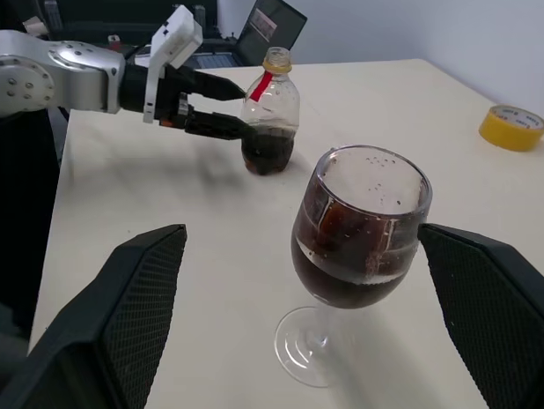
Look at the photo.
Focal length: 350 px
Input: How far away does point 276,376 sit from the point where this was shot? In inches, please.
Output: about 10.7 inches
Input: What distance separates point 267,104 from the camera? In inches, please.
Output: about 15.1 inches
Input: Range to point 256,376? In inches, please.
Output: about 10.6 inches
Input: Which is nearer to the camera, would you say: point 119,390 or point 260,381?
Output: point 119,390
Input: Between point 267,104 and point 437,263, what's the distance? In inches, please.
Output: about 12.5 inches
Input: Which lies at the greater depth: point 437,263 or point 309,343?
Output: point 309,343
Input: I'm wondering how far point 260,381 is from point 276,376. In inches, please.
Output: about 0.5 inches
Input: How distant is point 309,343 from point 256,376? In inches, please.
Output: about 2.1 inches
